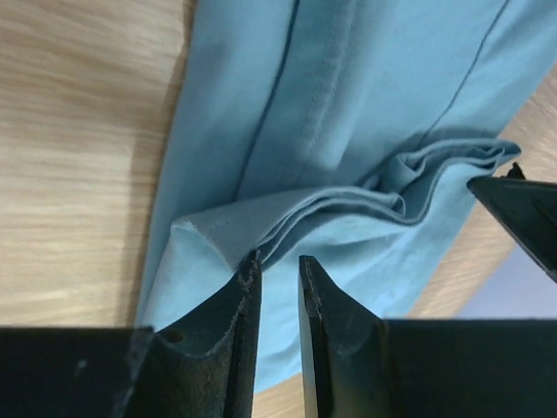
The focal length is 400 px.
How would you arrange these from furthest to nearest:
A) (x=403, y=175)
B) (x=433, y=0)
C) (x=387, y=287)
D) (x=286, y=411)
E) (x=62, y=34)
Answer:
1. (x=286, y=411)
2. (x=387, y=287)
3. (x=403, y=175)
4. (x=433, y=0)
5. (x=62, y=34)

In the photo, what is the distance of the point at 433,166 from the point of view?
238 millimetres

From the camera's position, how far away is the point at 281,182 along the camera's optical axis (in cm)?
17.8

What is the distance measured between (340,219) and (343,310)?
9.3 cm

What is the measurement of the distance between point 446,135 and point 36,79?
0.728 feet

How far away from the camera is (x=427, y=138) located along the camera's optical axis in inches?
9.48

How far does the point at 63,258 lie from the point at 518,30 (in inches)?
10.41

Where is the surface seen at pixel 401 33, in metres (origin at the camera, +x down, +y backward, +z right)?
(-0.082, -0.185, 0.057)

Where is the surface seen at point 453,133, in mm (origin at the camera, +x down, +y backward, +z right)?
(-49, -255, 113)

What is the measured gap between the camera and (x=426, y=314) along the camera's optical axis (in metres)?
0.584

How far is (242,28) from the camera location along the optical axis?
0.139 meters

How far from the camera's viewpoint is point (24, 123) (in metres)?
0.126

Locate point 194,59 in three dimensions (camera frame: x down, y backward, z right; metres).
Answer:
(-0.052, -0.141, -0.029)

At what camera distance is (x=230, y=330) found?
77mm

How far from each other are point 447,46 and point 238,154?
0.416 feet

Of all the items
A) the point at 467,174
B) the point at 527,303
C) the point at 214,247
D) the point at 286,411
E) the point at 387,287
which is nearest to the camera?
the point at 214,247

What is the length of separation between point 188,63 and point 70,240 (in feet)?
0.275

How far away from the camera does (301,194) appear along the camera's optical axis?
16.1cm

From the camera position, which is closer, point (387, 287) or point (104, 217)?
point (104, 217)

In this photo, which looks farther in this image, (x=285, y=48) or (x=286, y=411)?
(x=286, y=411)

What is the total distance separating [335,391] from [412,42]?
0.184 meters

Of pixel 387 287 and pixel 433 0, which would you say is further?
pixel 387 287

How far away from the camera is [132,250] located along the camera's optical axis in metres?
0.183
